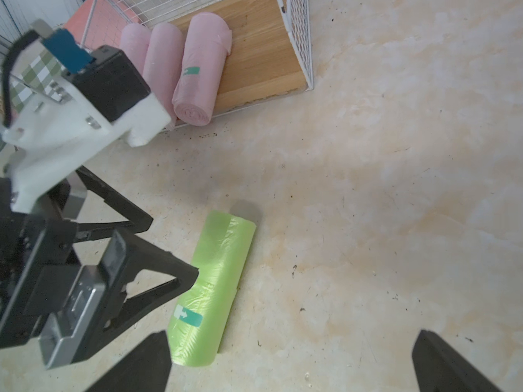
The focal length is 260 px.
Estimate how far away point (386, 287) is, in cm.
22.2
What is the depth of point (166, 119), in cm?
15.9
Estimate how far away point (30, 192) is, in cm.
12.7
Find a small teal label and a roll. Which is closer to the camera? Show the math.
Small teal label: pixel (192, 318), depth ≈ 22.3 cm
Roll: pixel (207, 47), depth ≈ 30.5 cm
Compare the depths: 22.3 < 30.5
Closer to the camera: small teal label
